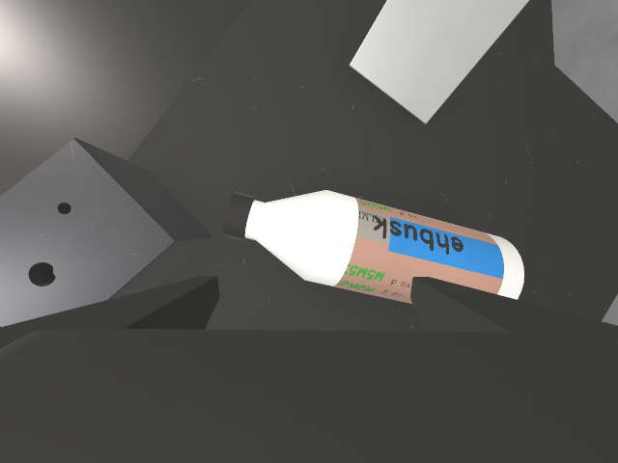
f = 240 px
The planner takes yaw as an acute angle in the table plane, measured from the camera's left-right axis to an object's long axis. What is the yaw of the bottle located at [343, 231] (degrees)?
14

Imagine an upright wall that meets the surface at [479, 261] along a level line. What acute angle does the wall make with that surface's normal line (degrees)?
14

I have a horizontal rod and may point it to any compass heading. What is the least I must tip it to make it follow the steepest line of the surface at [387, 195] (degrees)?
0

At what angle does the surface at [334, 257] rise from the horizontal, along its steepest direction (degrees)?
19

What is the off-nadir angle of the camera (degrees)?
7

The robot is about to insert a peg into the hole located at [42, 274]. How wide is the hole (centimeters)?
1

